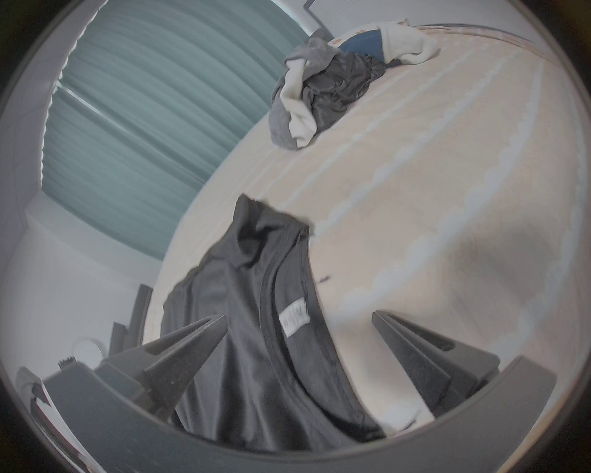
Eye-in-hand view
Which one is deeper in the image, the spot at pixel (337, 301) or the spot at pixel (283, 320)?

The spot at pixel (283, 320).

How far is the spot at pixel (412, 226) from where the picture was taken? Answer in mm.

Estimated at 96 millimeters.

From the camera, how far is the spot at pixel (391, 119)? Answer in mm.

It's roughly 152 millimeters from the lens.

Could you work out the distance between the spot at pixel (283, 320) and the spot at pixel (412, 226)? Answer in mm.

~129 millimeters

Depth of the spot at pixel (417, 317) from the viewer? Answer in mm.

Its depth is about 72 millimeters.

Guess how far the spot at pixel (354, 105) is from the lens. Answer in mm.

I'd estimate 226 millimeters.

